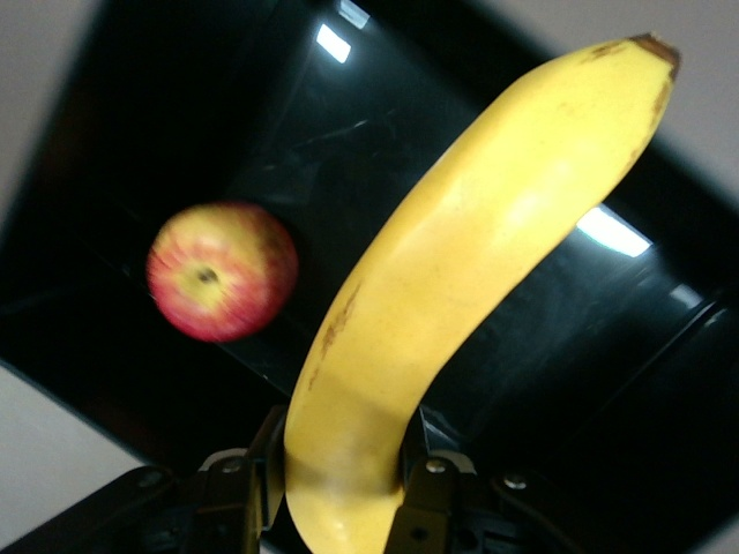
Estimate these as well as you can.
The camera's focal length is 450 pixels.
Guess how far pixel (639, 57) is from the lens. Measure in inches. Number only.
3.8
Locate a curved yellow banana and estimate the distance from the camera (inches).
(463, 278), 4.2 inches
